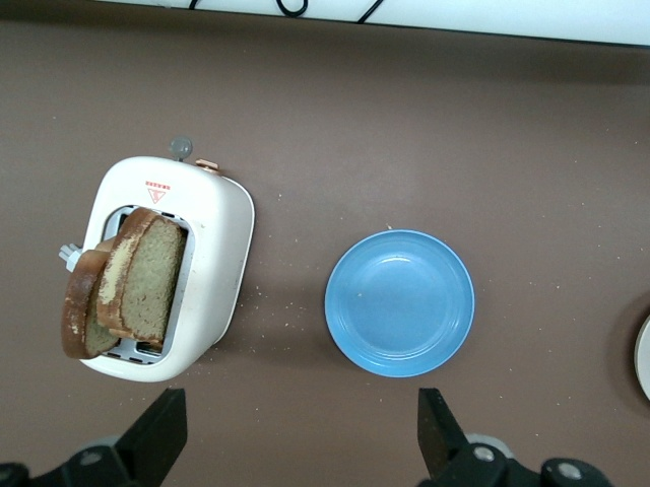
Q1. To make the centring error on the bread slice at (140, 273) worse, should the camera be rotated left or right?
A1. right

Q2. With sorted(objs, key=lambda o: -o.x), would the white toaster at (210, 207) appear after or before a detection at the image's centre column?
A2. after

